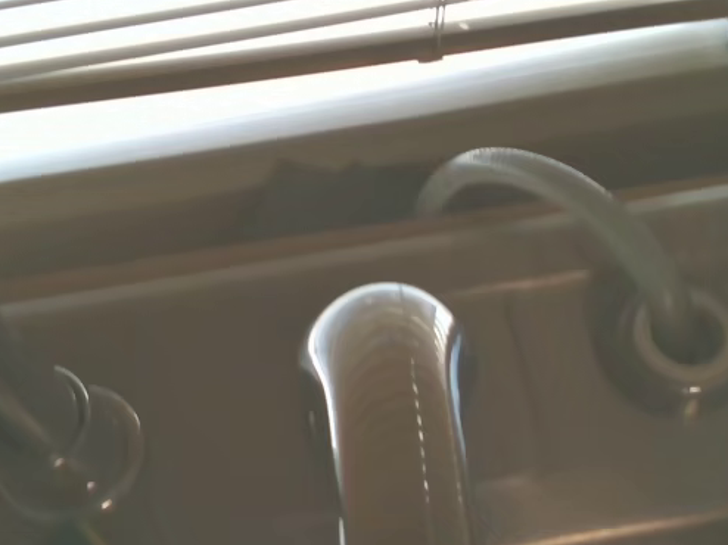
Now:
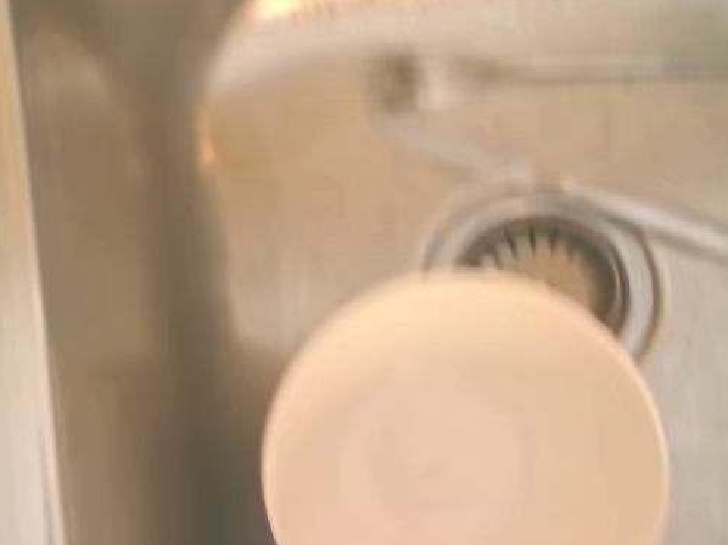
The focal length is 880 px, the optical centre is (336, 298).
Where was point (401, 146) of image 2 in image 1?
out of view
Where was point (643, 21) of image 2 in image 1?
out of view
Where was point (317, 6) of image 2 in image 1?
out of view
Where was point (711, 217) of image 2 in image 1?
out of view
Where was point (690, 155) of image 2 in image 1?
out of view
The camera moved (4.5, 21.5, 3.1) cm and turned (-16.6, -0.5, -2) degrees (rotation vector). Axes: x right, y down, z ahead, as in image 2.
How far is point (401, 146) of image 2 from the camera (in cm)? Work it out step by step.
In image 1: out of view, so can't triangulate
Estimated depth: about 45.0 cm
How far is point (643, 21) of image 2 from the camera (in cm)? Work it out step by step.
In image 1: out of view, so can't triangulate
Estimated depth: about 44.7 cm
